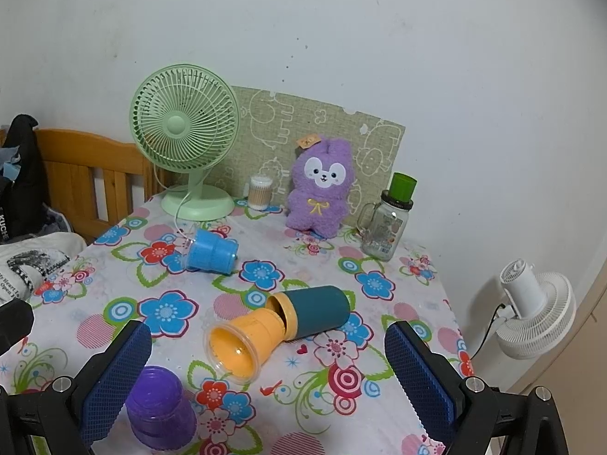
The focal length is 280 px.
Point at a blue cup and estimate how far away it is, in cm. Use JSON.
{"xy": [212, 253], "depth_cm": 43.2}
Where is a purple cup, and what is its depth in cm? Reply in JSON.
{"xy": [160, 412], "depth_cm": 18.2}
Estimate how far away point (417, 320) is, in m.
0.44
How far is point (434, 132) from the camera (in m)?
0.56
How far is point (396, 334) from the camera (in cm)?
9.8
